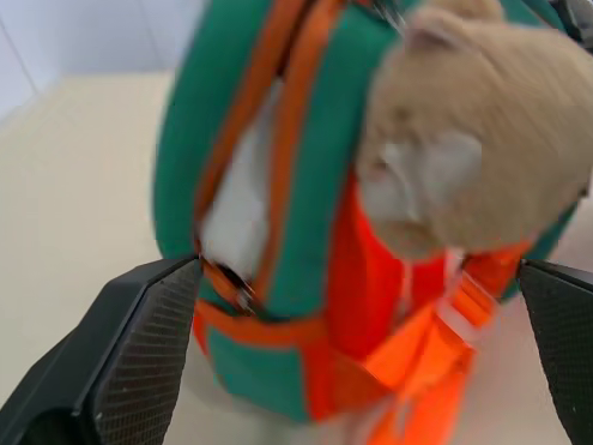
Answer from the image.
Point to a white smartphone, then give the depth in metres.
Not in frame.
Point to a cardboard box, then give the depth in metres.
Not in the image.
